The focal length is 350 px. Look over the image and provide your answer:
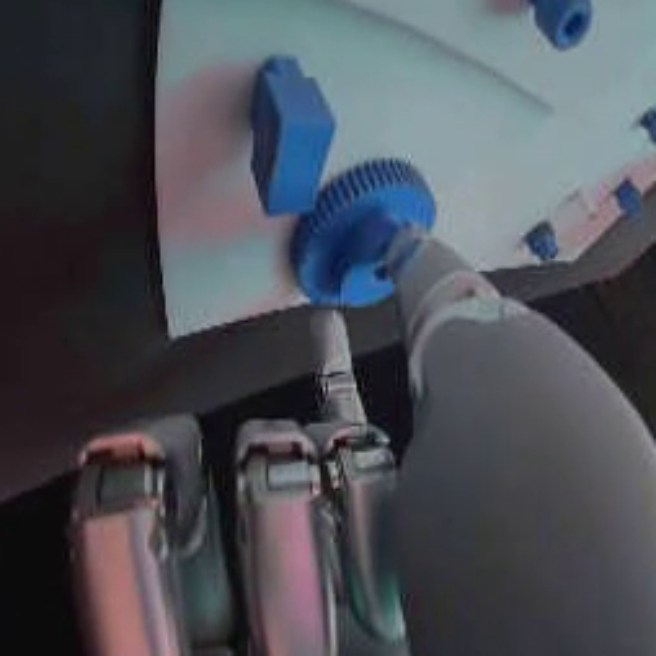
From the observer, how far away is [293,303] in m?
0.172

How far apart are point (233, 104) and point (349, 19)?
34 millimetres

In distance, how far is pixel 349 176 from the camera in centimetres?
11.8

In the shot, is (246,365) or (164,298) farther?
(246,365)

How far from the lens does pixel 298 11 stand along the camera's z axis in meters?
0.072

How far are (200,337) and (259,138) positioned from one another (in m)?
0.102

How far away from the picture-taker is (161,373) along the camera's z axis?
17.1 cm

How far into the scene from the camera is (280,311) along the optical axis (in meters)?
0.179

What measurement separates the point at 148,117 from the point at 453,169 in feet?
0.371

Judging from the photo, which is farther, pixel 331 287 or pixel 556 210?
pixel 556 210

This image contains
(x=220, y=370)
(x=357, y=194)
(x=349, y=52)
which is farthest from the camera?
(x=220, y=370)

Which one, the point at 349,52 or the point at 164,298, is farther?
the point at 164,298

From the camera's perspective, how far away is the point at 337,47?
82 mm

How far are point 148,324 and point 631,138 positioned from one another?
0.930 ft

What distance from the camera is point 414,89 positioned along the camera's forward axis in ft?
0.327

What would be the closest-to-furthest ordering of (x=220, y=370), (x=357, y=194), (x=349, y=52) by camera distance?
(x=349, y=52), (x=357, y=194), (x=220, y=370)

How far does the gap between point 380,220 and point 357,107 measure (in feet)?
0.109

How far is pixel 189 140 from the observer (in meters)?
0.089

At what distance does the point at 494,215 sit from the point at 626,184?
0.483 feet

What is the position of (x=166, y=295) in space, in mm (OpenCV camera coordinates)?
(-61, -11, 129)

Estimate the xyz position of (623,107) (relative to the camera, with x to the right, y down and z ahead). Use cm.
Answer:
(14.8, -10.4, 12.9)

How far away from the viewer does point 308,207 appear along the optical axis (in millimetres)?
86

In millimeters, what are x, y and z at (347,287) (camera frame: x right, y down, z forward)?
(7, -12, 133)
